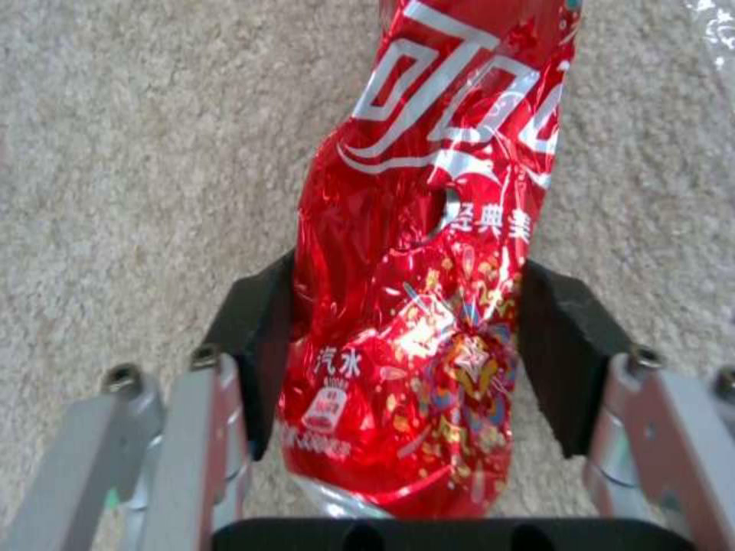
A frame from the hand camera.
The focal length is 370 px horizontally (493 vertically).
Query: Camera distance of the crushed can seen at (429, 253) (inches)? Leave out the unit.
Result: 4.0
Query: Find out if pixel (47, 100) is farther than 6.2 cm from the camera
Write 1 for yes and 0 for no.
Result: 1
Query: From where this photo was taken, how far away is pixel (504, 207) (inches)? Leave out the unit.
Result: 4.1
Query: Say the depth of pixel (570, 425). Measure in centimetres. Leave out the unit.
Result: 9.1
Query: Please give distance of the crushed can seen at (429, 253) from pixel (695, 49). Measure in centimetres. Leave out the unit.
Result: 10.6
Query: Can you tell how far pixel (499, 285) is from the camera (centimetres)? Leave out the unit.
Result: 10.6
